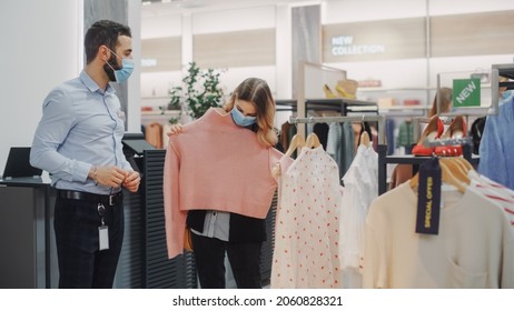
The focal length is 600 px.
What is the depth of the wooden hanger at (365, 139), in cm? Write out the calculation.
Edge pixels: (365, 131), (365, 146)
Actual size ≈ 5.6 cm
Size in the image = 146 − 131 = 15 px
Distance from the camera = focal length × actual size / size in the image = 600 × 5.6 / 15 = 224.0 cm
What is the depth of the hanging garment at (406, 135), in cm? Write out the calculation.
Edge pixels: (405, 120), (405, 146)
Actual size ≈ 32.2 cm
Size in the image = 146 − 120 = 26 px
Distance from the camera = focal length × actual size / size in the image = 600 × 32.2 / 26 = 743.1 cm
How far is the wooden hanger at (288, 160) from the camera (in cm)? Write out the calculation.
Edge pixels: (302, 135), (273, 177)
Actual size ≈ 19.5 cm
Size in the image = √((302 − 273)² + (177 − 135)²) = 51 px
Distance from the camera = focal length × actual size / size in the image = 600 × 19.5 / 51 = 229.4 cm
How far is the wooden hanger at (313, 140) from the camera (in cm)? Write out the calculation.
Edge pixels: (305, 145), (321, 145)
Actual size ≈ 6.2 cm
Size in the image = 321 − 305 = 16 px
Distance from the camera = focal length × actual size / size in the image = 600 × 6.2 / 16 = 232.5 cm
